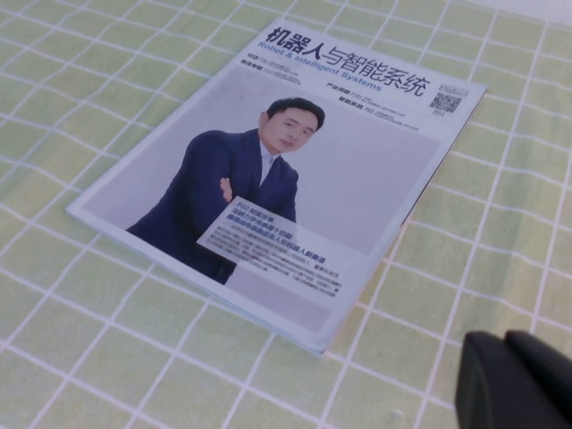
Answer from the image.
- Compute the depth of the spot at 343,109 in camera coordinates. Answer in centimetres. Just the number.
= 47.0
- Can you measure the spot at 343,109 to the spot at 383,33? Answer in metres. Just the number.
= 0.120
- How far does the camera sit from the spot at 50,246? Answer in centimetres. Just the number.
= 38.7
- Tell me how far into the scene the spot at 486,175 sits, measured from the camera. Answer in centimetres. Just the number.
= 42.7
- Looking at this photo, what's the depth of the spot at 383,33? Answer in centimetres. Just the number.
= 53.7
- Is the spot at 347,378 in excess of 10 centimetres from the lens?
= Yes
